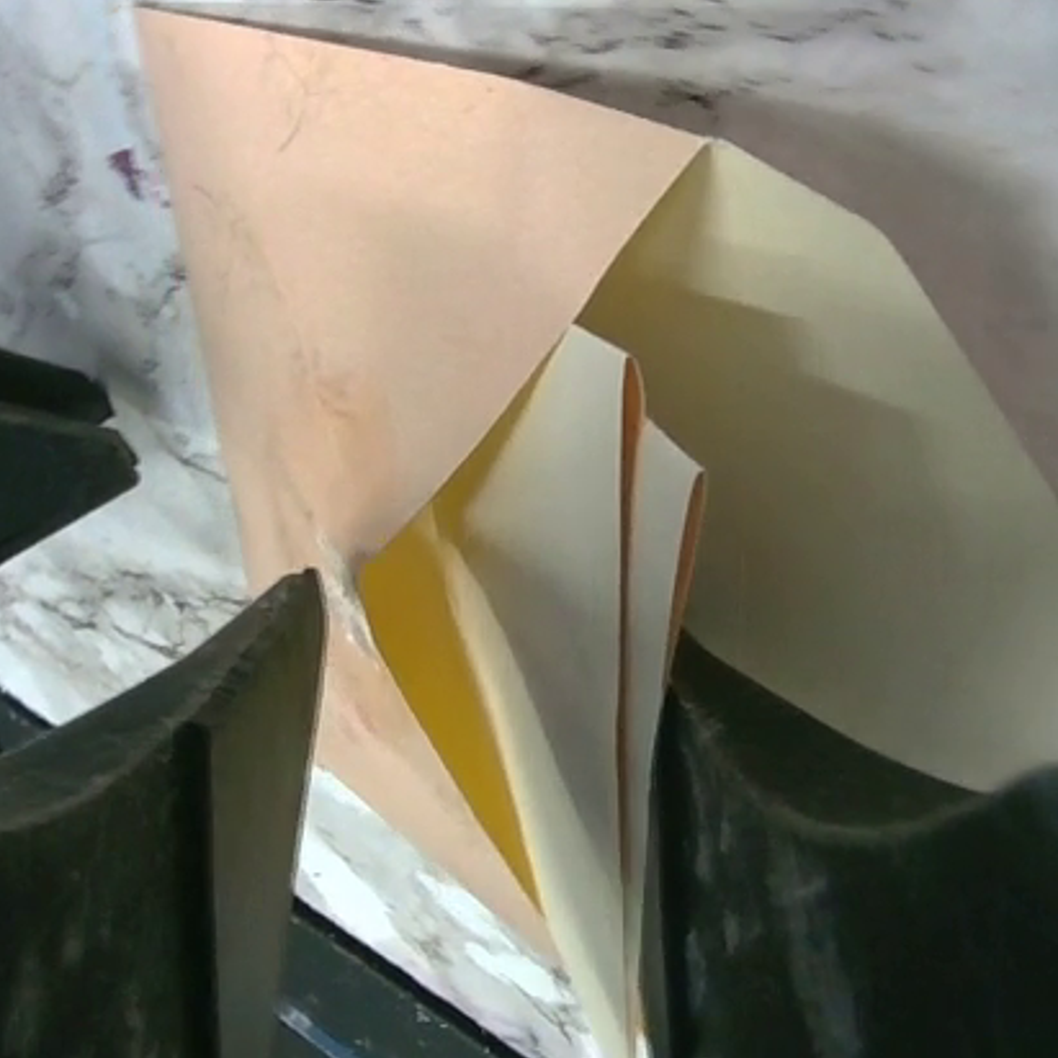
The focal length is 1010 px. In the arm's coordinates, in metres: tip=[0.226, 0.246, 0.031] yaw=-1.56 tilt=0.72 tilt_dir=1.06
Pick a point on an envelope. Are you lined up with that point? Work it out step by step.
Envelope: at (577, 389)
Where the gripper would land if it went straight down: (469, 591)
Gap right in the image ≈ 0.014 m
Gap up in the image ≈ 0.036 m
Image right, in the arm's axes = (cos(yaw), sin(yaw)) = (cos(-1.56), sin(-1.56)) = (0.011, -1.000)
Image up, in the arm's axes = (-sin(yaw), cos(yaw)) = (1.000, 0.011)
Move = gap right * image right + gap up * image up = 0.014 * (0.011, -1.000) + 0.036 * (1.000, 0.011) = (0.036, -0.014) m
Goal = tip + move = (0.226, 0.246) + (0.036, -0.014) = (0.262, 0.232) m
Length of the move = sqrt(0.036^2 + (-0.014)^2) = 0.039 m
Lined up (within 0.02 m)? 0.039 >= 0.02, so no
